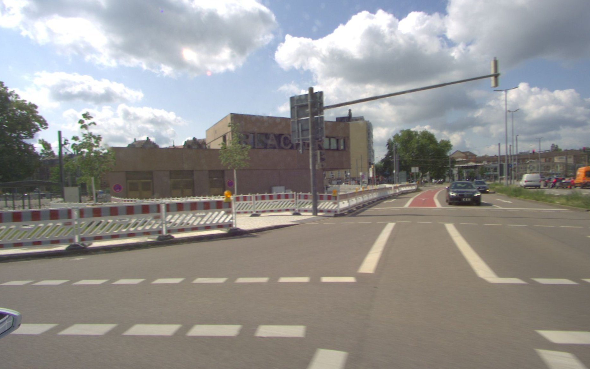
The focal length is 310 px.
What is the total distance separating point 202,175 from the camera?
84.6 ft

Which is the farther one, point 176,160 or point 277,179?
point 277,179

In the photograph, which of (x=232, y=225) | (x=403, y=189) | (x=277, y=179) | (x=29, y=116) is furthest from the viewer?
(x=29, y=116)

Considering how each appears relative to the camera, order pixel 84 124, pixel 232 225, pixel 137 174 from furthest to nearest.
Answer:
pixel 137 174, pixel 84 124, pixel 232 225

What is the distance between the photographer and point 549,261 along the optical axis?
5.57 metres

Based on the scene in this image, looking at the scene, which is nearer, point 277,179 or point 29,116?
point 277,179

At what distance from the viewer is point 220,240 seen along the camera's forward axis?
9163 millimetres

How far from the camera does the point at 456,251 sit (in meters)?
6.49

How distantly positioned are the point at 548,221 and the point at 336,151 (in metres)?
22.4

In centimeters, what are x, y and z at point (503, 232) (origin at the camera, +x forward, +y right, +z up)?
(875, 589, -131)

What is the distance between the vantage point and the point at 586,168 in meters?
38.8

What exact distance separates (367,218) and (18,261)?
1114cm

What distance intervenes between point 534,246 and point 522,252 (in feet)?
2.75

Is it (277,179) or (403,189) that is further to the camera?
(403,189)

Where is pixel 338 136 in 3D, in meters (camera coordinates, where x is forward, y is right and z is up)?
(32.53, 4.56, 4.79)

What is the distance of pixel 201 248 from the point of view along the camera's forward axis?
7843 millimetres

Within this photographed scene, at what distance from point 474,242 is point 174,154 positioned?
73.7ft

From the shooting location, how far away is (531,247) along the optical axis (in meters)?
6.74

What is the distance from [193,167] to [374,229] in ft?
62.9

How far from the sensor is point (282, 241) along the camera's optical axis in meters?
8.38

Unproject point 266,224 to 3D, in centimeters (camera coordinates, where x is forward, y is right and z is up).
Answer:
(1155, -106, -143)

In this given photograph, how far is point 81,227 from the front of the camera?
15197 millimetres

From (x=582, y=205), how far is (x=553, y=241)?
38.0 ft
